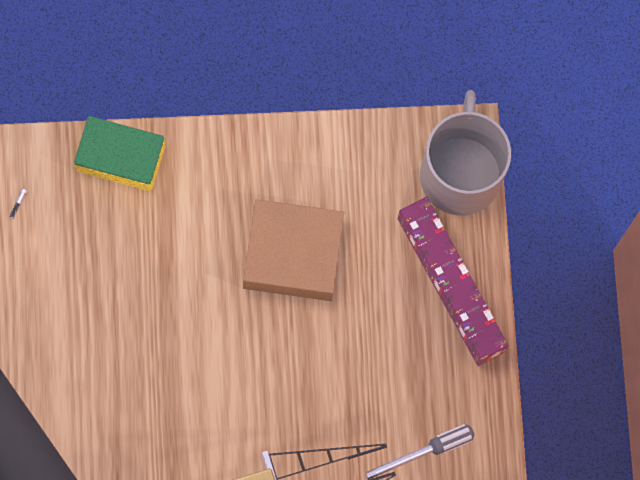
(1) the box located at (293, 250), width
(Unit: metres)
Solution: 0.10 m.
(2) What's the real length of the sponge located at (119, 153), longest dimension? (Unit: metres)
Solution: 0.09 m.
(3) how far away is the box located at (293, 250) from the camera in this shot
(Unit: metres)
Solution: 2.39 m.
